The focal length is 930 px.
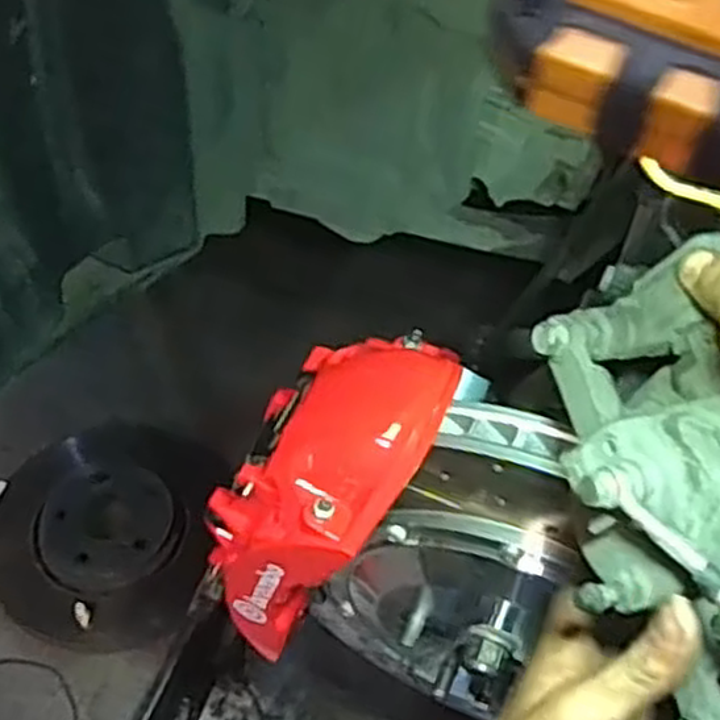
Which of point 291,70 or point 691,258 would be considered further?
point 291,70

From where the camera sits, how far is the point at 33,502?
1109 mm

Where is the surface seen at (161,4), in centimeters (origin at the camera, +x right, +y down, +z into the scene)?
(-13.6, -24.2, 64.7)

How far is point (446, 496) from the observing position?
0.52 m

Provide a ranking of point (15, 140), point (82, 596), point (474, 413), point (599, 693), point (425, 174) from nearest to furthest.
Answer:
1. point (599, 693)
2. point (474, 413)
3. point (15, 140)
4. point (425, 174)
5. point (82, 596)

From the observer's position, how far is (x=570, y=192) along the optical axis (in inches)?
31.73

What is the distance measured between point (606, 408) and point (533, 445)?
70 mm

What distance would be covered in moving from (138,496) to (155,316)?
247 millimetres

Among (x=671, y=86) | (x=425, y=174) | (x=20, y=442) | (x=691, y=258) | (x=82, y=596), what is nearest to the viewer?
(x=671, y=86)

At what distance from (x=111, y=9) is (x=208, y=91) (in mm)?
123

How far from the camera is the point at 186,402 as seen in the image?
4.190ft

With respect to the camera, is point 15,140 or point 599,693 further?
point 15,140

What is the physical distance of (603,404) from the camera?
41.3cm

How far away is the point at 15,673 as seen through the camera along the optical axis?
98.6 cm

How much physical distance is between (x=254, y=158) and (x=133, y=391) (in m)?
0.54

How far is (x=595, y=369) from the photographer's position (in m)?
0.42

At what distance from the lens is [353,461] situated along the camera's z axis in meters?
0.48

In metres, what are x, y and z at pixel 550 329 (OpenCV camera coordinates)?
(0.085, -0.013, 0.422)

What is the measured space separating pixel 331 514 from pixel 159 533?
65.0 centimetres

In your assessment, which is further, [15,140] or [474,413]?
[15,140]

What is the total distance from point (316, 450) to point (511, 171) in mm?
388

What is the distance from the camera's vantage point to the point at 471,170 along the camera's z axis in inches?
31.03

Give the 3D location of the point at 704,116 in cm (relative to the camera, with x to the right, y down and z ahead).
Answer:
(4.9, -3.4, 13.7)
